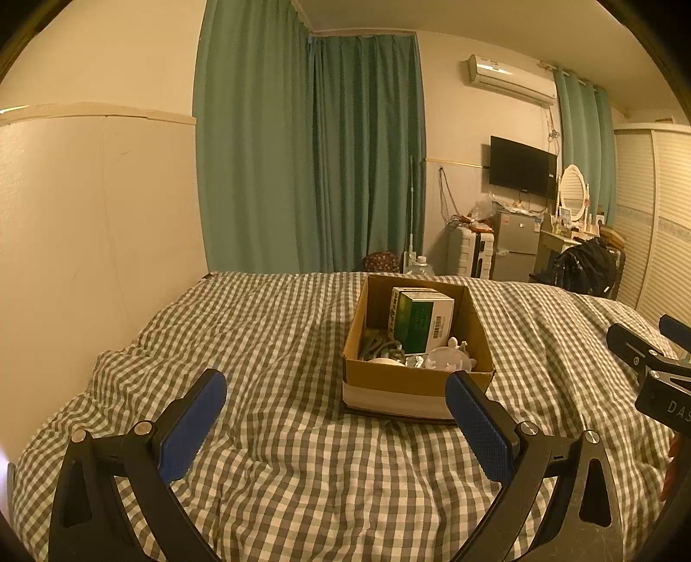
(1) Work out how much farther pixel (290, 249) lies from the camera than pixel (347, 484) does.
Solution: around 52.6 inches
(2) Estimate how far from the lens pixel (521, 355) is.
Solution: around 15.8 inches
(3) Which sits further from the lens, pixel (346, 496) or pixel (555, 381)?
Solution: pixel (555, 381)
(4) For the log: distance between pixel (521, 355) and pixel (293, 94)?
Solution: around 74.8 inches
(5) What distance is pixel (285, 161) from the camera at?
Solution: around 54.5 inches
